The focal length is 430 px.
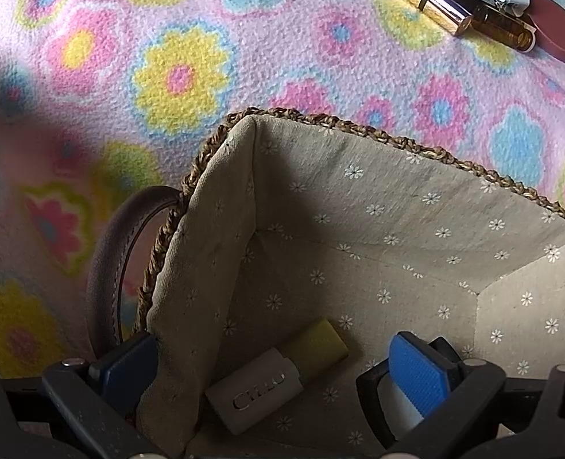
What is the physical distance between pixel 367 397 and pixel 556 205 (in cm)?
15.6

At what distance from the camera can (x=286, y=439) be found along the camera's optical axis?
22.6 cm

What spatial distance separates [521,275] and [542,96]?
4.80 inches

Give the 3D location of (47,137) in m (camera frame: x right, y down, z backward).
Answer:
(-0.144, -0.058, -0.231)

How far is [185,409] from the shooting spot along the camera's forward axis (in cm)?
18.0

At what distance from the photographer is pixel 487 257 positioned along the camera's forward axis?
0.818ft

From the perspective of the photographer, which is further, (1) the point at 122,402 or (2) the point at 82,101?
(2) the point at 82,101

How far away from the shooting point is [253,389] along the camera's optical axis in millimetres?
217

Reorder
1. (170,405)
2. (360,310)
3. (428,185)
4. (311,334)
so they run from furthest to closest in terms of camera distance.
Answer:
(360,310) → (311,334) → (428,185) → (170,405)

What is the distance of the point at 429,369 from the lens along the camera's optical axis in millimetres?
106

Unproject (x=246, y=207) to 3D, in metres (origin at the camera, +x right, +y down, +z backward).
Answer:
(-0.019, -0.012, -0.229)

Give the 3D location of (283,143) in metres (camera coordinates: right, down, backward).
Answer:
(0.001, -0.041, -0.202)

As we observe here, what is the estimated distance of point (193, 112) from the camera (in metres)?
0.217

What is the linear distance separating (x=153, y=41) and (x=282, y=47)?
0.071 metres

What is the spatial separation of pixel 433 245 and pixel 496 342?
80mm

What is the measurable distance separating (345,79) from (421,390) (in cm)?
17.0

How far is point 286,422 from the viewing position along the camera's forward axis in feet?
0.751

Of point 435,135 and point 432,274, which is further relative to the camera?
point 432,274

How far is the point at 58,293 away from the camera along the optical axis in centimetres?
16.8

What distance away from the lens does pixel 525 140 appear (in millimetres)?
234

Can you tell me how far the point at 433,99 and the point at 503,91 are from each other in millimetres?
55

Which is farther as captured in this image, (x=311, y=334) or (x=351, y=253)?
(x=351, y=253)

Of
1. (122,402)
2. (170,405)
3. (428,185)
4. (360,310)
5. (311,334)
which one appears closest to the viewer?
(122,402)
